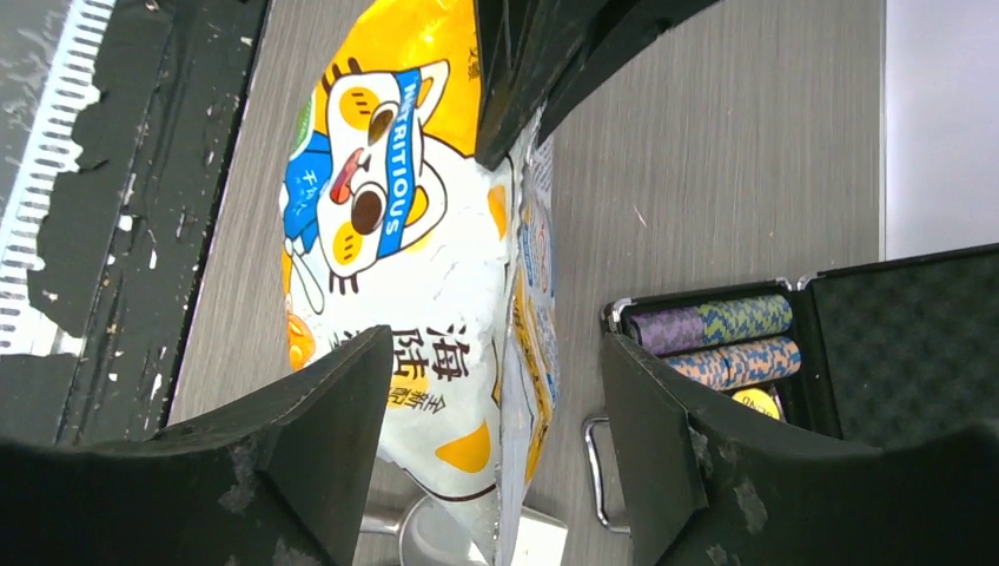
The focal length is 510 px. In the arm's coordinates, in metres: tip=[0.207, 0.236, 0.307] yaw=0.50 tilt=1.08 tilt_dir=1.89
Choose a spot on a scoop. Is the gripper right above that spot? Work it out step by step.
Scoop: at (435, 543)
Going straight down, the gripper lands at: (440, 350)
Gap right in the picture: about 0.044 m
Gap up in the picture: about -0.144 m
Picture right, in the arm's axes = (cos(yaw), sin(yaw)) = (cos(0.50), sin(0.50)) = (0.878, 0.479)
Picture up, in the arm's axes = (-sin(yaw), cos(yaw)) = (-0.479, 0.878)
Move = gap right * picture right + gap up * picture up = 0.044 * (0.878, 0.479) + (-0.144) * (-0.479, 0.878) = (0.108, -0.105) m
Goal = tip + move = (0.207, 0.236) + (0.108, -0.105) = (0.315, 0.131) m
Distance to move = sqrt(0.108^2 + (-0.105)^2) = 0.151 m
Lined up (within 0.02 m)? 0.151 >= 0.02, so no
